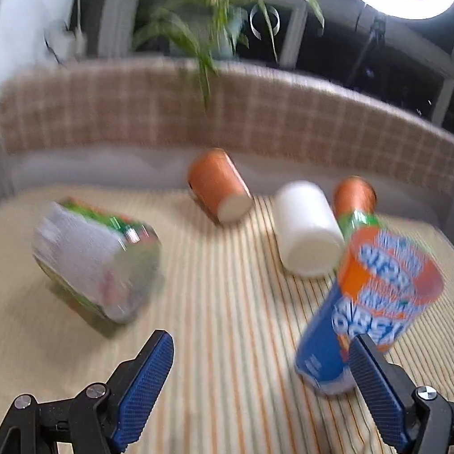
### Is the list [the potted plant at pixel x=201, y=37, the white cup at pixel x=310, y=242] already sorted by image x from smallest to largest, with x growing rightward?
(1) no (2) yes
2

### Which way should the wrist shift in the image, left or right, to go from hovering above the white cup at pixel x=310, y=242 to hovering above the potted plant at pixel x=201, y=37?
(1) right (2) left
2

